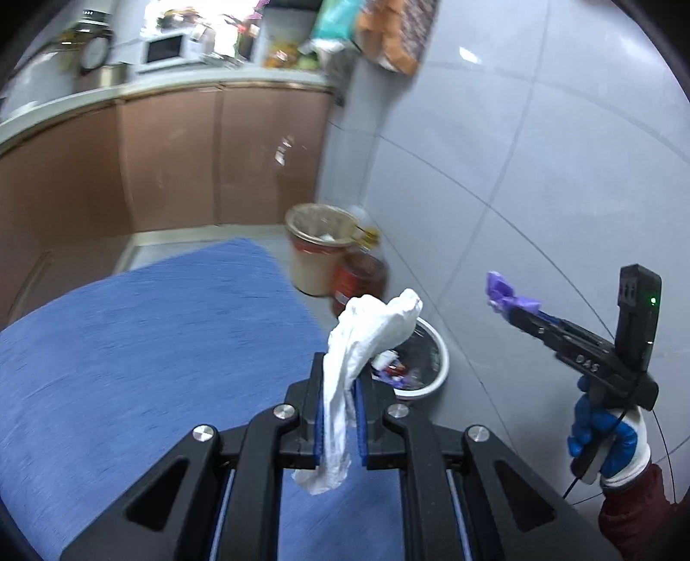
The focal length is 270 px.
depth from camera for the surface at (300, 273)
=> 96.1cm
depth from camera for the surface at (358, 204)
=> 104.8cm
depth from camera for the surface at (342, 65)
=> 65.8cm
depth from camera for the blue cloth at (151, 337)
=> 25.9cm
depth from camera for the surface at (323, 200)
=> 108.2cm
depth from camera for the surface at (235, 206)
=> 107.6cm
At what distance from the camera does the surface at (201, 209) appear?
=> 102.9cm
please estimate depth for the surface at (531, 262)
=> 38.0cm
